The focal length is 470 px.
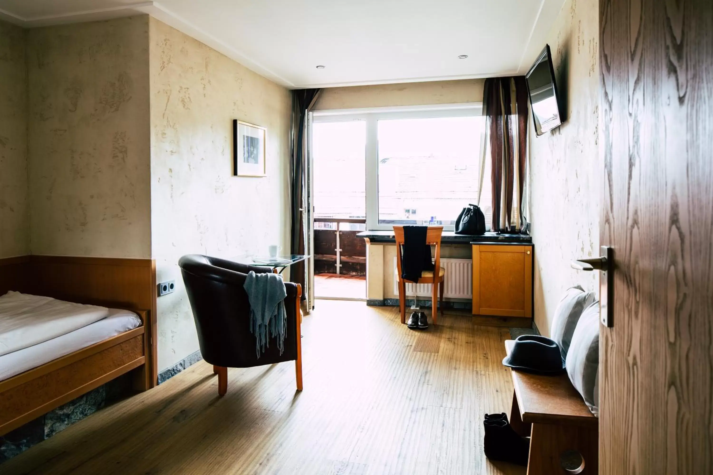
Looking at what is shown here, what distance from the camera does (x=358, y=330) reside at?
4.30m

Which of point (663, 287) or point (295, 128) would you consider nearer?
point (663, 287)

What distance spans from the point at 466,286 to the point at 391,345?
1.41 meters

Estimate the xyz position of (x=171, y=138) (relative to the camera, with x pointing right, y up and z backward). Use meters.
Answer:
(-1.26, 0.67, -3.18)

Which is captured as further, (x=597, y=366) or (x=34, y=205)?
(x=34, y=205)

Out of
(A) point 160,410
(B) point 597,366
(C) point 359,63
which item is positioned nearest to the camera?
(B) point 597,366

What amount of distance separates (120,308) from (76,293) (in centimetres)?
41

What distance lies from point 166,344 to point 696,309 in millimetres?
3156

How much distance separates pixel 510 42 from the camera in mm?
3658

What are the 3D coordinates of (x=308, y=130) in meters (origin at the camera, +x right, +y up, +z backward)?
(-0.52, 1.18, -5.13)

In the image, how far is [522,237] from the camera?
4508mm

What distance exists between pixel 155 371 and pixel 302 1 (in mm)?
2529

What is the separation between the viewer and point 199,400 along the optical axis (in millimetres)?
2840

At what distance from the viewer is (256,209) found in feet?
14.5

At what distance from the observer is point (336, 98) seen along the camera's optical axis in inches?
206

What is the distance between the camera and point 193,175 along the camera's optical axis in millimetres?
3428

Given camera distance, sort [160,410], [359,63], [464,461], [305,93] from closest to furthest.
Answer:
[464,461] < [160,410] < [359,63] < [305,93]

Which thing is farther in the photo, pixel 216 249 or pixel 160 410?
pixel 216 249

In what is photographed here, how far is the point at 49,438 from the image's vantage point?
2.41 m

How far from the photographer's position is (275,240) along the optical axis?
4840 millimetres

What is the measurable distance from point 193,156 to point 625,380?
10.3ft

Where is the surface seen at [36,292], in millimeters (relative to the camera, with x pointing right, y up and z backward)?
(-2207, -378, -3213)

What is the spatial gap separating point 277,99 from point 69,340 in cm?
317
